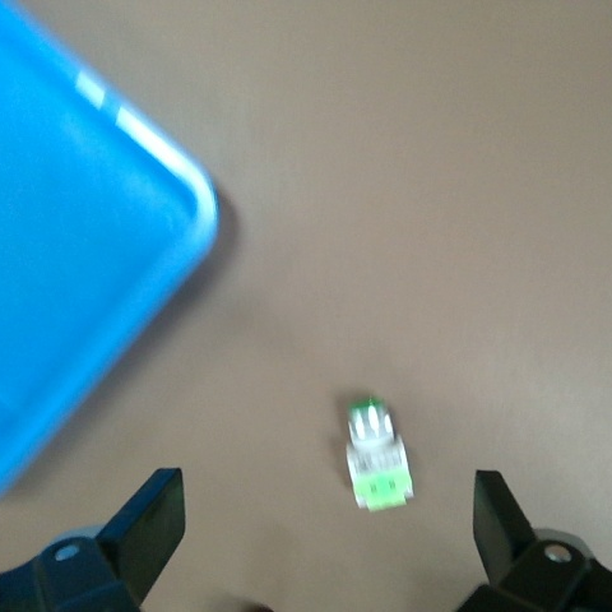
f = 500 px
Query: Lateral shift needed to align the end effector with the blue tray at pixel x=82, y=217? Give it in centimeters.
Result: Left: 17.4 cm
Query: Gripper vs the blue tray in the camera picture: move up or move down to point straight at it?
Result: Up
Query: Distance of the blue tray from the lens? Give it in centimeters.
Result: About 32.6 cm
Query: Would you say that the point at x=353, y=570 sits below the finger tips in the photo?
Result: Yes
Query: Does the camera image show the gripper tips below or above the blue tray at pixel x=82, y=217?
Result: Below
